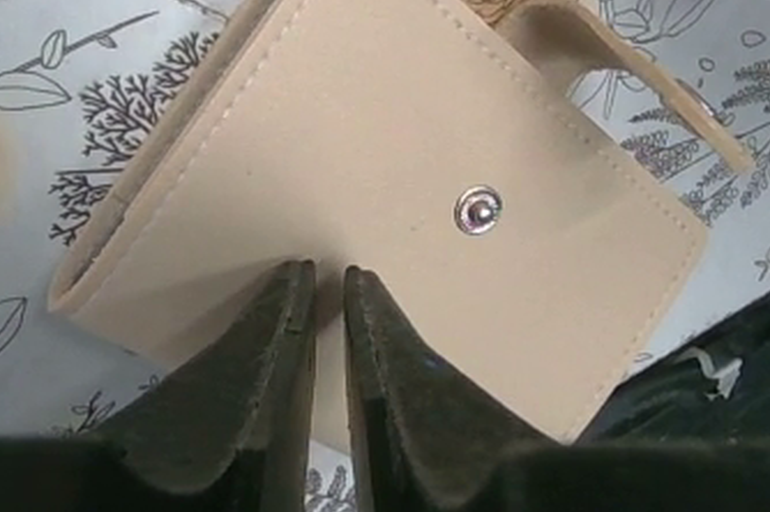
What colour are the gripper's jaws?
Dark grey or black

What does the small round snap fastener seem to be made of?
It seems to be made of shiny metal.

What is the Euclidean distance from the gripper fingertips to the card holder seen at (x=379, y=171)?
2.1 centimetres

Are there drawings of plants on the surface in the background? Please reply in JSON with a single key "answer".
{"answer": "yes"}

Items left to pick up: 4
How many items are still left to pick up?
4 items

